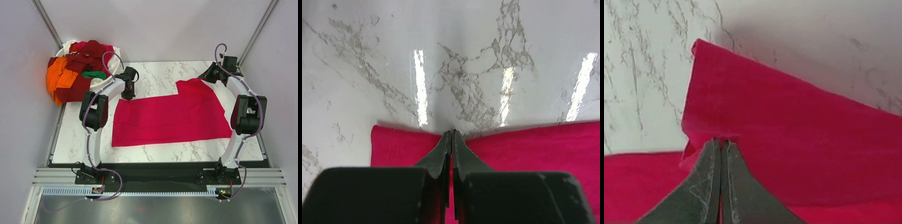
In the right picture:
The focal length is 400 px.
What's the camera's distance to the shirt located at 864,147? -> About 23.6 centimetres.
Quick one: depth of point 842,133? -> The depth is 24.3 centimetres.
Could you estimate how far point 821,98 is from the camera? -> 25.3 centimetres from the camera.
